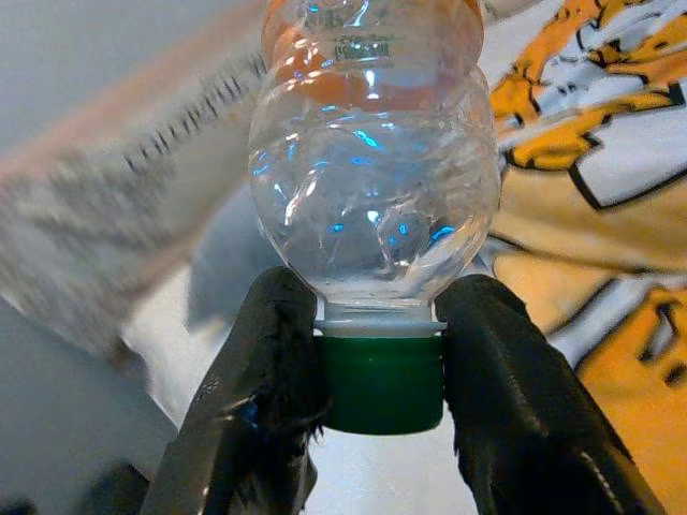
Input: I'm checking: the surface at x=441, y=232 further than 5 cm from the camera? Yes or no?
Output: yes
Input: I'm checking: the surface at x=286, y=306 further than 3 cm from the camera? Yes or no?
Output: yes
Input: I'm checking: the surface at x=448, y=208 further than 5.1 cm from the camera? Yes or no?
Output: yes
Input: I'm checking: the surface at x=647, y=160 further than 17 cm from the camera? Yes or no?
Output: yes
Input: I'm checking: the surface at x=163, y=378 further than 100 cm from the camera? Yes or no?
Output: no
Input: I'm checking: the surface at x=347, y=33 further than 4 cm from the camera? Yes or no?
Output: yes
